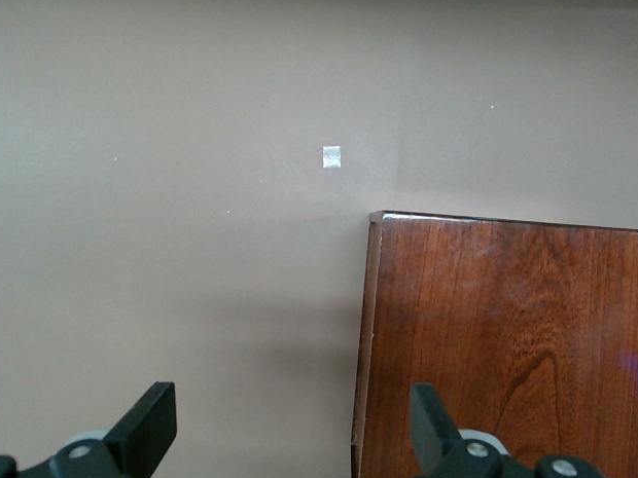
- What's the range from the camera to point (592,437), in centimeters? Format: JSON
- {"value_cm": 35}
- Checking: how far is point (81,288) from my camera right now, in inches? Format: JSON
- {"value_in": 23}
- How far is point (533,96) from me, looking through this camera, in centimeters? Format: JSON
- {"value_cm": 54}
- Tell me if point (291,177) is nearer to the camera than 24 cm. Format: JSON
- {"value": false}
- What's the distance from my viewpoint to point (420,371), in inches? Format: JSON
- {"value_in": 14}
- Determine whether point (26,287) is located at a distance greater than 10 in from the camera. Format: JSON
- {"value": true}
